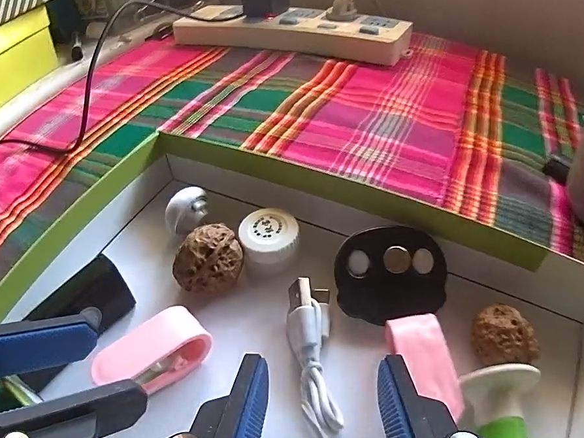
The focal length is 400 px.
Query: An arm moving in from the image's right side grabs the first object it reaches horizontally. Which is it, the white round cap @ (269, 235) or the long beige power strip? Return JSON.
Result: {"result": "the long beige power strip"}
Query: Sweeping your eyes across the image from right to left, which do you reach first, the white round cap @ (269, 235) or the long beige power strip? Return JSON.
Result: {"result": "the long beige power strip"}
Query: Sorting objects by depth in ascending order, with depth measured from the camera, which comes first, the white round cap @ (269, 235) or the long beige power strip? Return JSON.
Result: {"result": "the white round cap"}
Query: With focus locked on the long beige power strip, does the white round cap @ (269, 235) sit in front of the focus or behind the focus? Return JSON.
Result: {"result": "in front of the focus"}
